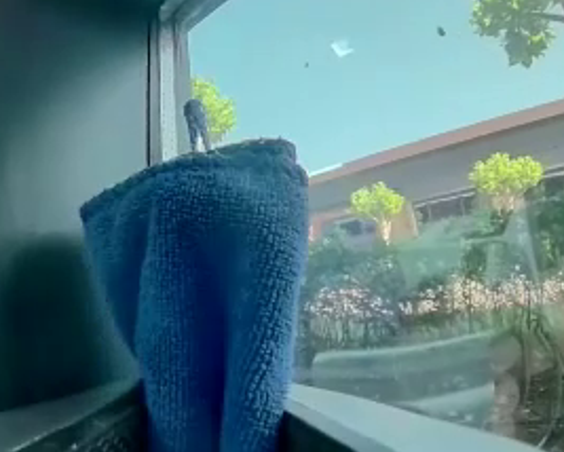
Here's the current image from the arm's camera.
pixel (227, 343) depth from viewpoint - 7.4 cm
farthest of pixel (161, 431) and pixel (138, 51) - pixel (138, 51)
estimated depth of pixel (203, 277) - 7.6 cm
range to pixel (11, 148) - 9.2 cm
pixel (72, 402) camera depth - 6.9 cm
